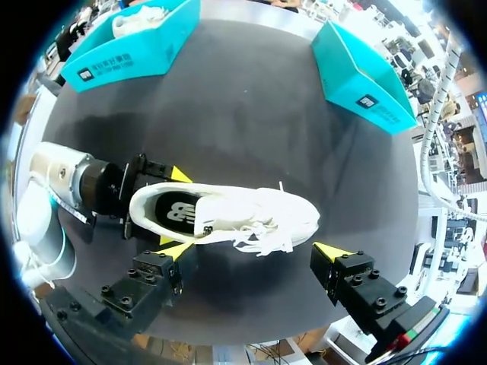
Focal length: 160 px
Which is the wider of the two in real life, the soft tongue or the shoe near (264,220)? The shoe
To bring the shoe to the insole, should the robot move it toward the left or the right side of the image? Left
